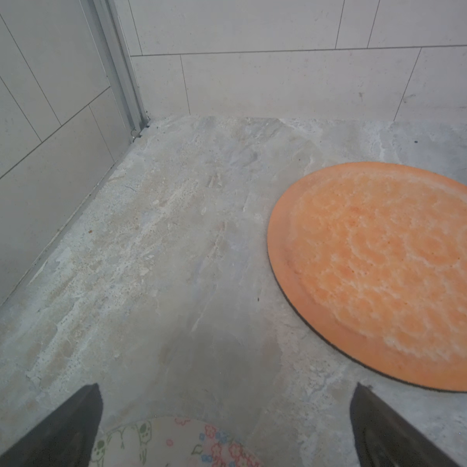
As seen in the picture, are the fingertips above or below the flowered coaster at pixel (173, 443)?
The fingertips appear above the flowered coaster at pixel (173, 443) in the picture.
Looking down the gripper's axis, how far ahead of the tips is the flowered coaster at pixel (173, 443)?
21 mm forward.
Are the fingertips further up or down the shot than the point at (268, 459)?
In the shot, the fingertips appear further up.
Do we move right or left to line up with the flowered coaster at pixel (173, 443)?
Left, that's it.
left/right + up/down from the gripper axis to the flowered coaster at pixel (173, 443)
Shift 31 mm left and 75 mm down.
